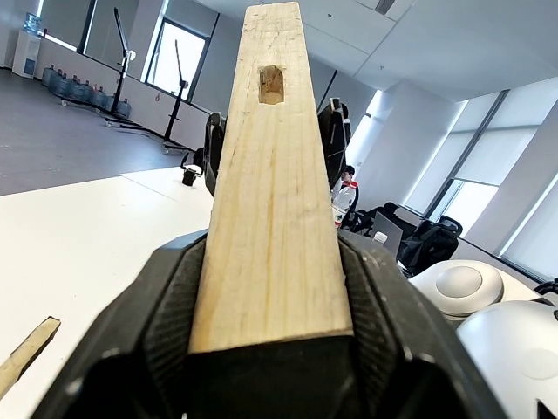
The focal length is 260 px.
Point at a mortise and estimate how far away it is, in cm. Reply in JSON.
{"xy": [271, 85], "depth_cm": 13.7}
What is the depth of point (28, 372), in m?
0.291
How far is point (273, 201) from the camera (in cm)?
9.1
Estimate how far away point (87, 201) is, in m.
0.673
